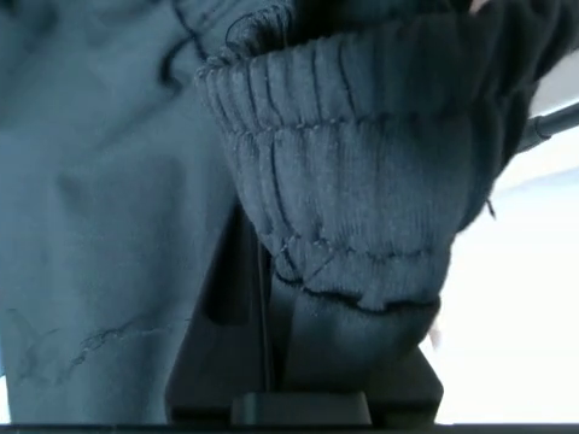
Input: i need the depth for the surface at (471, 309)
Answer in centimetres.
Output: approx. 99.8 centimetres
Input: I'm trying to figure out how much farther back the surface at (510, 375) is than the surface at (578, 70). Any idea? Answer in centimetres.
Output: approx. 40.3 centimetres
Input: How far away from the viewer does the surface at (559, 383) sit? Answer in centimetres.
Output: approx. 88.4 centimetres
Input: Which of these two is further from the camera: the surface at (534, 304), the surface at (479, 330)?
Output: the surface at (479, 330)
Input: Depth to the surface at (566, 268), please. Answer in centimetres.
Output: approx. 74.4 centimetres
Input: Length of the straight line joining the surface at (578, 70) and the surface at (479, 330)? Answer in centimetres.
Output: approx. 64.2 centimetres
